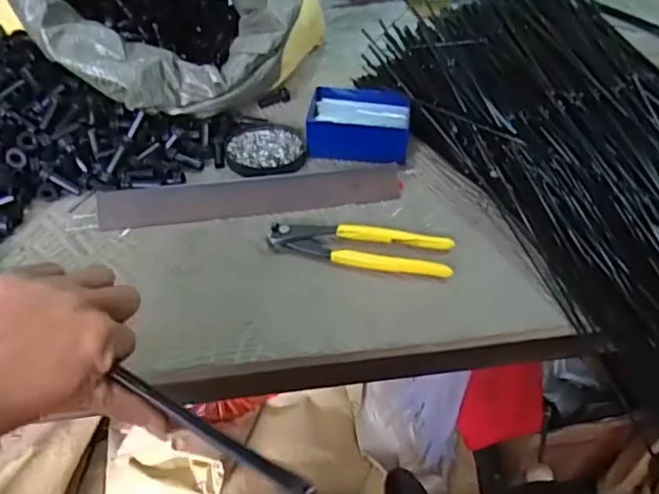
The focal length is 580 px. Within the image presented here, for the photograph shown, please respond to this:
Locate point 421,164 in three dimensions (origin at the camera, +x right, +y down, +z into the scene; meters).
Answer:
(0.101, -0.090, 0.633)

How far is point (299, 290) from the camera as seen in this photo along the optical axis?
1.622 feet

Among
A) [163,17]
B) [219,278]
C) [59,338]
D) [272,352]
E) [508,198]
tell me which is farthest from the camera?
[163,17]

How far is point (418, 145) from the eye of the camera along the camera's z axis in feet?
2.181

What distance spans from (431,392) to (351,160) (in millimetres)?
399

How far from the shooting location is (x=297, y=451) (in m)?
1.079

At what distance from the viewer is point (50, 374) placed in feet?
0.964

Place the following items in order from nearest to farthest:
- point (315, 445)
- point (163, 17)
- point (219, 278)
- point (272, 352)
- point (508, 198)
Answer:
point (272, 352) → point (219, 278) → point (508, 198) → point (163, 17) → point (315, 445)

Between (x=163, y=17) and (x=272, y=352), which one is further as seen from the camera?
(x=163, y=17)

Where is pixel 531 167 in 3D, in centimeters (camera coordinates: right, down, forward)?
(19.7, -7.8, 55.6)

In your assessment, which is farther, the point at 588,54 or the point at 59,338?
the point at 588,54

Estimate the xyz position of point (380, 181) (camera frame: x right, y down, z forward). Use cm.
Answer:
(5.3, -6.7, 59.3)

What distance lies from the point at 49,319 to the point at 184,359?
0.484ft

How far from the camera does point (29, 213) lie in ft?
1.881

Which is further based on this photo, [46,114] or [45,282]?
[46,114]

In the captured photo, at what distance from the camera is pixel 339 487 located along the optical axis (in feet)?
3.569

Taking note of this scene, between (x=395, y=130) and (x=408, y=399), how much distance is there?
22.65 inches

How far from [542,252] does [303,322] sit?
0.221 m

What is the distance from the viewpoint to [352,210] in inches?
22.82

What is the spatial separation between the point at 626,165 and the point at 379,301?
0.256 metres

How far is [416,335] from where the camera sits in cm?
46.9

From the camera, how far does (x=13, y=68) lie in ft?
2.074

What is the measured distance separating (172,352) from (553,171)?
38.1 centimetres
